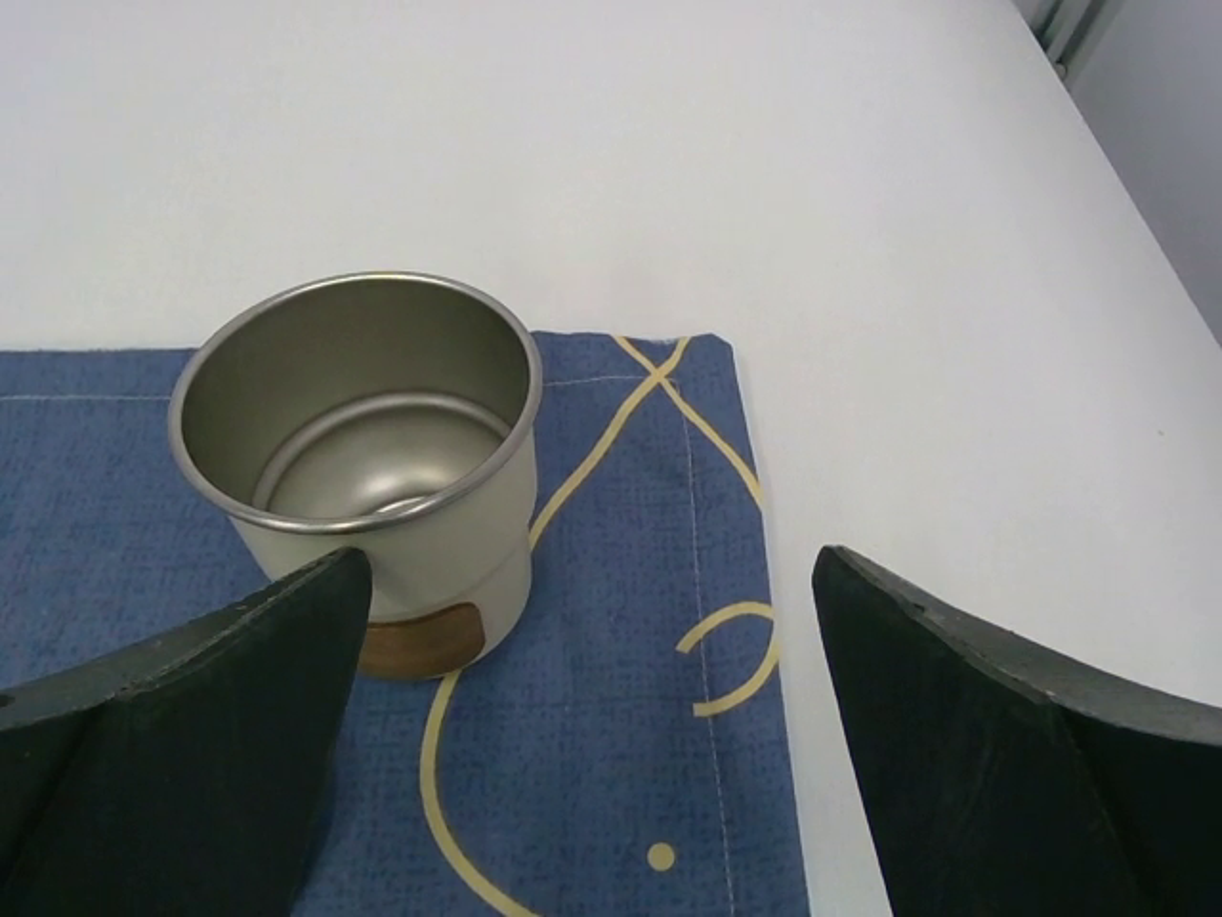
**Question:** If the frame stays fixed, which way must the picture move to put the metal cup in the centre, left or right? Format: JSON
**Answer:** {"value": "right"}

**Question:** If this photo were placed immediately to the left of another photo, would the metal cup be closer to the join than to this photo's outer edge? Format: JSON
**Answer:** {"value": "no"}

